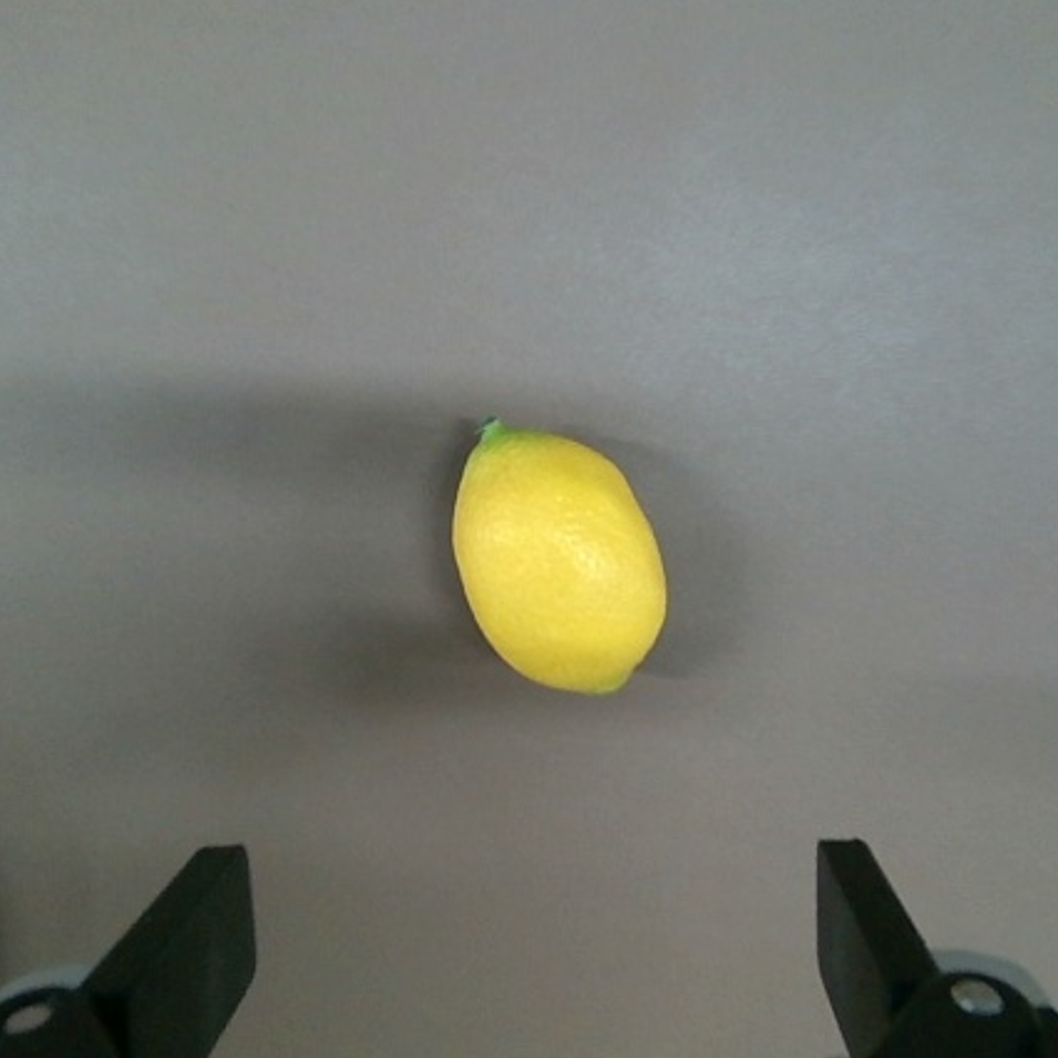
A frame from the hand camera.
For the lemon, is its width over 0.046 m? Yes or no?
Yes
